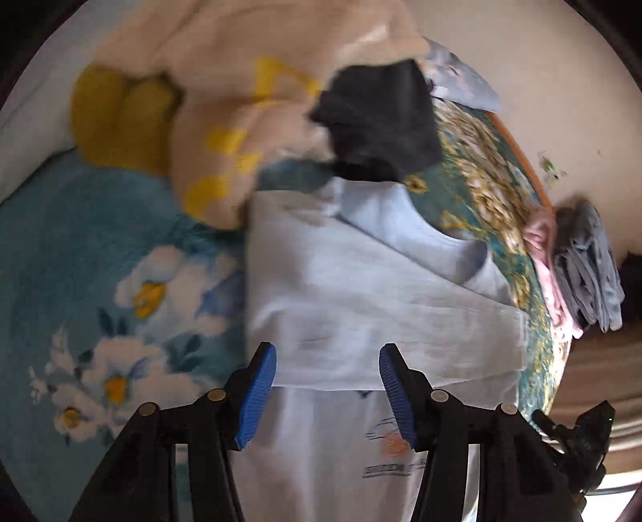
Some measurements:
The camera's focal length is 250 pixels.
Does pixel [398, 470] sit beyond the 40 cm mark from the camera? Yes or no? no
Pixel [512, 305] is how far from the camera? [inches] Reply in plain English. From the lens, pixel [512, 305] is about 10.8 in away.
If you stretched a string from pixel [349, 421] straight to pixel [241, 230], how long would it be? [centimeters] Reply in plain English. In the real scene, pixel [349, 421] and pixel [241, 230] are separated by 16.9 cm, point to point.
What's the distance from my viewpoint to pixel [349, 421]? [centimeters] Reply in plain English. Pixel [349, 421] has a depth from the camera of 16.9 cm.
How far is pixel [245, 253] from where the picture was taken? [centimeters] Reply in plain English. Pixel [245, 253] lies at roughly 17.8 cm from the camera.
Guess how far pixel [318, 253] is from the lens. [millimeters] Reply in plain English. Seen from the camera, pixel [318, 253] lies at a depth of 160 mm.
